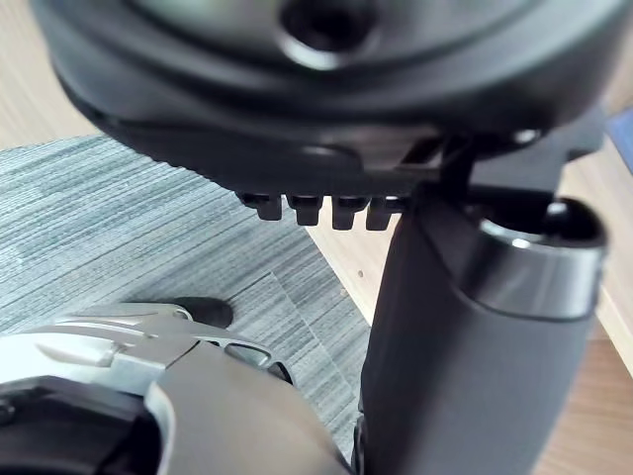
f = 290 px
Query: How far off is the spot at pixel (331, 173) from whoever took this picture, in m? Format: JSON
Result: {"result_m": 0.062}
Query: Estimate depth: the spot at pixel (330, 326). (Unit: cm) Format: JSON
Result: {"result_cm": 62.6}
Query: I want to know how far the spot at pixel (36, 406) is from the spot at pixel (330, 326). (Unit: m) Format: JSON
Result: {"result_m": 0.571}
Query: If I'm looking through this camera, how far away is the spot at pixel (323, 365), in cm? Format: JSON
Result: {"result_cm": 60.8}
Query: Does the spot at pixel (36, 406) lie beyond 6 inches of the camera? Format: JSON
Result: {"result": false}
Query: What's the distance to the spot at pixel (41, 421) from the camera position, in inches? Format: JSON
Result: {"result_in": 2.8}
